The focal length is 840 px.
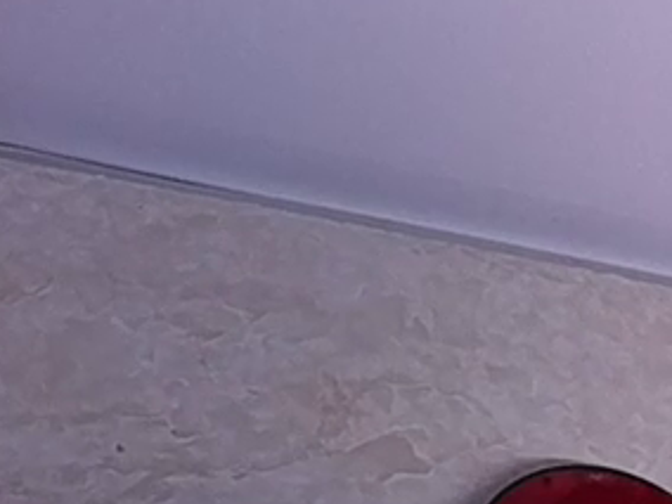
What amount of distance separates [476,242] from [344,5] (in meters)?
0.20

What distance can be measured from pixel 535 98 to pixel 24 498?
396 millimetres

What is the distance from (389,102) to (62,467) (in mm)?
312

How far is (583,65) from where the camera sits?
1.717 ft

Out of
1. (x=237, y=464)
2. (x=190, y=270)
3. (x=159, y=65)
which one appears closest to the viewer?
(x=237, y=464)

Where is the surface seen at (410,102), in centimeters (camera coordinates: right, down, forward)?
(4.9, -9.9, 54.7)

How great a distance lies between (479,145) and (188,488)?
31.2 centimetres

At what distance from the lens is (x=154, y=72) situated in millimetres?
534

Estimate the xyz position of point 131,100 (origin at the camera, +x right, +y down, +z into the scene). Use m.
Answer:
(-0.138, -0.102, 0.547)

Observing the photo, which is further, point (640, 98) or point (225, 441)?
point (640, 98)

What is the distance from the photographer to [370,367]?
46.5 centimetres

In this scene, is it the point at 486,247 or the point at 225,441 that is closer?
the point at 225,441

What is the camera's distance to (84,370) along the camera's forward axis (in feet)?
1.37

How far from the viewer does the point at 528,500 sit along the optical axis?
394 mm

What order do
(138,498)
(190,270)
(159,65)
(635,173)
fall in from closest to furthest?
(138,498) → (190,270) → (159,65) → (635,173)

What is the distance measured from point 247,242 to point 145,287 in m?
0.08

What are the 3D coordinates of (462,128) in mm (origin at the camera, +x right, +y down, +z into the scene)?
(85, -83, 557)

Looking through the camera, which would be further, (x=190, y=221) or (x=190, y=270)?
(x=190, y=221)

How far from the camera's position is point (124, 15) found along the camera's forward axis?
0.51 metres

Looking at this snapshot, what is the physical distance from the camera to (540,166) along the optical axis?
575 mm

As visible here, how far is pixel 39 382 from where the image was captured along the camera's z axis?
15.92 inches

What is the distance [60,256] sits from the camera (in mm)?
480

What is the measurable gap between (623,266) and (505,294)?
14.2 centimetres
